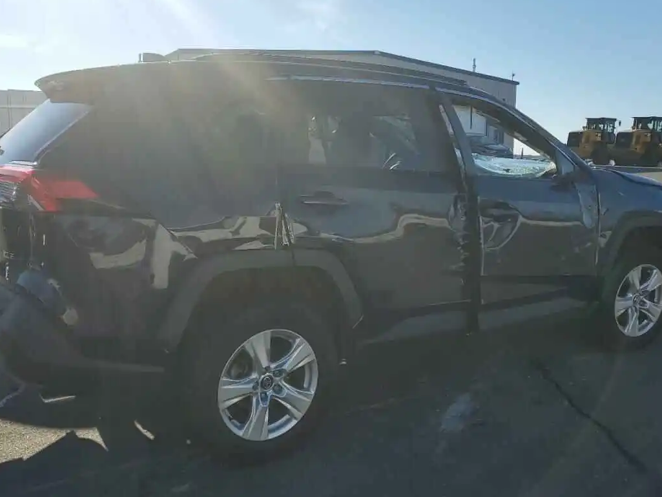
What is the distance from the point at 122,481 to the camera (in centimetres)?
287

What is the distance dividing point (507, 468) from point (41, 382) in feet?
7.11

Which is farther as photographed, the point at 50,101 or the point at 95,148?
the point at 50,101

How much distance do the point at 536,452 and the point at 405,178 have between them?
1.54 meters

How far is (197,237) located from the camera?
2652 mm

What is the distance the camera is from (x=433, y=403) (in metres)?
3.74

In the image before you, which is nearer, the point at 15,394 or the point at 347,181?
the point at 347,181

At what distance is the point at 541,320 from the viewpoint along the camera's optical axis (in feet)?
13.3

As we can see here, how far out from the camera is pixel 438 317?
3.49 meters

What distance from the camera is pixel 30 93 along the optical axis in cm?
1348

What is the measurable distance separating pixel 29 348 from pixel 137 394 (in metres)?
0.48

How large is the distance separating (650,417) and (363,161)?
2.19 m

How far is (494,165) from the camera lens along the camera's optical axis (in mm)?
3847

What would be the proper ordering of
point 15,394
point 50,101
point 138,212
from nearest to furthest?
point 138,212
point 50,101
point 15,394

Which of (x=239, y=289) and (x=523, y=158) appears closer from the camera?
(x=239, y=289)

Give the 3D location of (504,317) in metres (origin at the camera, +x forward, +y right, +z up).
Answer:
(3.81, 1.04, -0.41)

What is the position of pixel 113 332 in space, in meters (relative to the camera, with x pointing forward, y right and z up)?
(2.57, -0.90, -0.35)

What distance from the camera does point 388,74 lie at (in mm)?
3474

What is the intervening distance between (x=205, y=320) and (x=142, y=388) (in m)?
0.39

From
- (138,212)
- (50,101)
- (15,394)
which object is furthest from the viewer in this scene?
(15,394)

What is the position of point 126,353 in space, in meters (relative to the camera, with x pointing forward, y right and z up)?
(2.61, -0.86, -0.44)

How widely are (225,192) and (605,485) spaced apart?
2178 mm

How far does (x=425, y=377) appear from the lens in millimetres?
4164
